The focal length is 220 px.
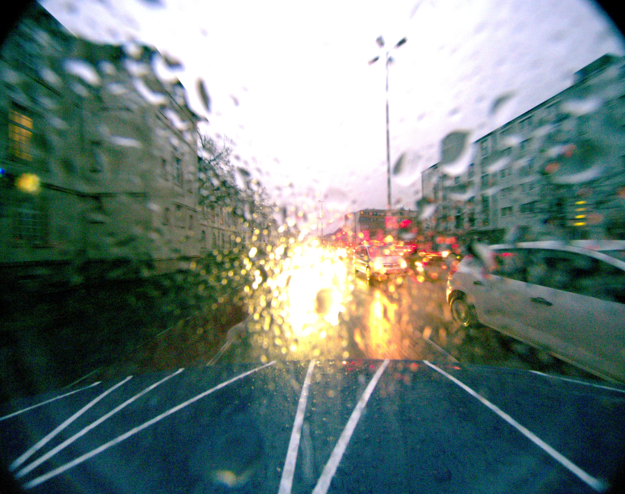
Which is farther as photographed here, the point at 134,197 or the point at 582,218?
the point at 582,218

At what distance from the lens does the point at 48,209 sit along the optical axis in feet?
35.3

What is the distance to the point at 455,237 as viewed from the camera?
41.4m

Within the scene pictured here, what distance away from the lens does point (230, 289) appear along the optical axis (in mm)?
9497

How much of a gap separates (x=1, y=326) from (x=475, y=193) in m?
47.9

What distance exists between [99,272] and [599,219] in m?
37.2

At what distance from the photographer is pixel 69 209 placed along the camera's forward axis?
11734mm

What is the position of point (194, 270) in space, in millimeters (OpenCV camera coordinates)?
(-9224, 1611, 16925)

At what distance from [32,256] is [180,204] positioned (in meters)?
7.40

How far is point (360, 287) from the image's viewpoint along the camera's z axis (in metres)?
8.80

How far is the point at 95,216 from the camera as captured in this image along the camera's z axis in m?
12.6

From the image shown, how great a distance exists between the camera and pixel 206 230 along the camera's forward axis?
29.2m

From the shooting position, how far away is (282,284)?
33.9 feet

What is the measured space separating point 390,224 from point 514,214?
1109 inches

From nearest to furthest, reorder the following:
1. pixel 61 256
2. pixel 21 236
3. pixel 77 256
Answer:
pixel 21 236, pixel 61 256, pixel 77 256

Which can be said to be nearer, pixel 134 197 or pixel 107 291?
pixel 107 291

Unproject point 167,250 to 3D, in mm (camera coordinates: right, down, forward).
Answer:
(-9341, 87, 13994)

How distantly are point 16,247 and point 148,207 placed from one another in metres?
5.13

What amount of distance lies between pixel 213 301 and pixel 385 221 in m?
11.0

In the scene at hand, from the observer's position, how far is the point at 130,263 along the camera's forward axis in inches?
492

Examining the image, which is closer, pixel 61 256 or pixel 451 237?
pixel 61 256

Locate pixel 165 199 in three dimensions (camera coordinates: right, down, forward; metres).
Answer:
(-9.33, -3.13, 13.80)

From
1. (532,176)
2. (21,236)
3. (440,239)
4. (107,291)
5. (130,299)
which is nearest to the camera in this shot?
(130,299)
